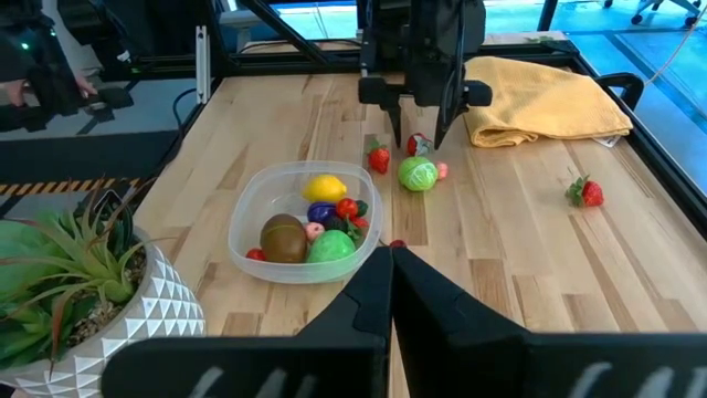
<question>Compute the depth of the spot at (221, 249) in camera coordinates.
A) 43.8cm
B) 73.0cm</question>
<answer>A</answer>
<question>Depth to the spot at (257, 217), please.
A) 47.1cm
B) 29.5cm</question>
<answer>A</answer>
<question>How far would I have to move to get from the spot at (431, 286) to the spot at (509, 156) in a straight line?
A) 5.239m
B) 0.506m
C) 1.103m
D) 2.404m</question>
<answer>B</answer>
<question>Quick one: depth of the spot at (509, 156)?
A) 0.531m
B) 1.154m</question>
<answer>A</answer>
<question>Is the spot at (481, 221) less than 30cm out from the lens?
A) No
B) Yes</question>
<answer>A</answer>
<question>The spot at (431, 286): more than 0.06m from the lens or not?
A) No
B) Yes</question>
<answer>B</answer>
